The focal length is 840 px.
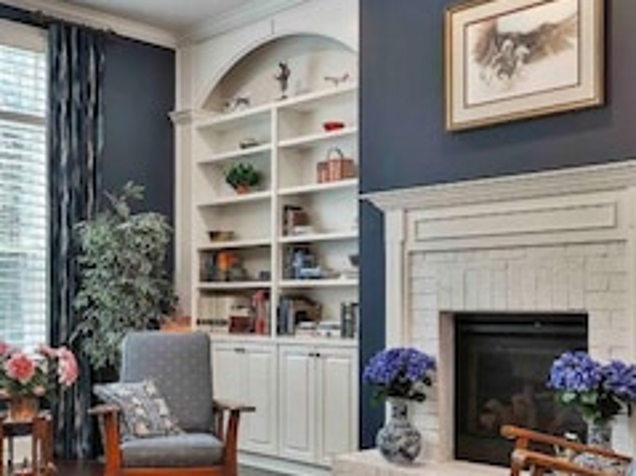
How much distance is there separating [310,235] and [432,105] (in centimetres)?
139

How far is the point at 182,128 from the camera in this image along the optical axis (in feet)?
22.2

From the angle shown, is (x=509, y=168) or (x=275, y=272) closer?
(x=509, y=168)

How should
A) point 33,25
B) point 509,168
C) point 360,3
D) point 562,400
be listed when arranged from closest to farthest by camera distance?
point 562,400
point 509,168
point 360,3
point 33,25

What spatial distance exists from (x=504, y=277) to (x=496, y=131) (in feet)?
2.52

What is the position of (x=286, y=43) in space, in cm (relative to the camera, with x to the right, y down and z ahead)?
(-24, -142, 637)

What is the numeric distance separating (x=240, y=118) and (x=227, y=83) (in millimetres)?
502

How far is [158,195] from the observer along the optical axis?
6.64 meters

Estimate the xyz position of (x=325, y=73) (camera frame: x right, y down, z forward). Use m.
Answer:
(0.05, -1.15, 6.10)

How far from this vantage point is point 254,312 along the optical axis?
6.07 meters

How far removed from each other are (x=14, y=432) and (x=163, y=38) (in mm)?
3547

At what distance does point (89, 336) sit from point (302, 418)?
174cm

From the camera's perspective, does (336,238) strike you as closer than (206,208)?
Yes

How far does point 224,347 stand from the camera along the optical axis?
5961 millimetres

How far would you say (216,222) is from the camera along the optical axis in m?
6.67

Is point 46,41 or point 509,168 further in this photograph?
point 46,41

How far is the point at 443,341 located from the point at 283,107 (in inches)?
90.0

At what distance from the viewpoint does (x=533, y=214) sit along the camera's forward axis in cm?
406

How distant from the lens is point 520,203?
162 inches

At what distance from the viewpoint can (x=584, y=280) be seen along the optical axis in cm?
389

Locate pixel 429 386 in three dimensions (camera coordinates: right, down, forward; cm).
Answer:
(58, 78, 437)

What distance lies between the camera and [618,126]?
12.9ft

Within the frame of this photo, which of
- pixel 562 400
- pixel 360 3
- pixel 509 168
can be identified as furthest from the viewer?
pixel 360 3
